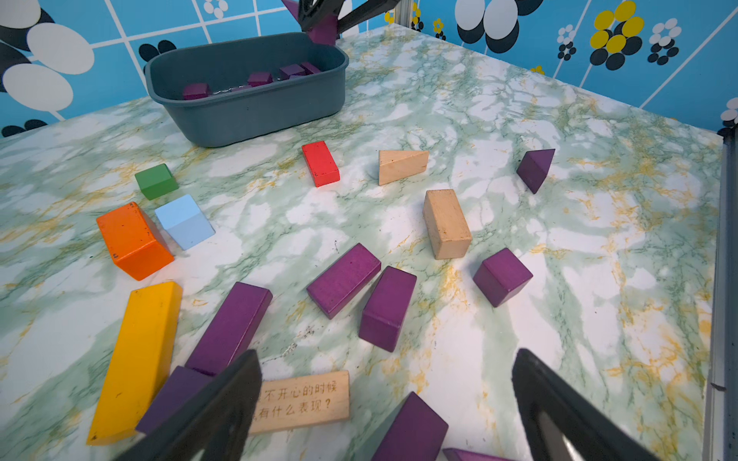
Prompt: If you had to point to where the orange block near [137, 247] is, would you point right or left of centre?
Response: left

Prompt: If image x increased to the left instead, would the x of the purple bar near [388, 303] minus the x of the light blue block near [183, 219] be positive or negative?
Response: negative

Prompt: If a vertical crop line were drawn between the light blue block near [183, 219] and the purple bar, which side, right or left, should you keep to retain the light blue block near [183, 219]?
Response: left

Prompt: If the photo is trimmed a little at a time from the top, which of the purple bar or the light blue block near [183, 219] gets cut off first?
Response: the light blue block

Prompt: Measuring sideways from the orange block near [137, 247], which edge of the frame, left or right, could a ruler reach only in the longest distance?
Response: right

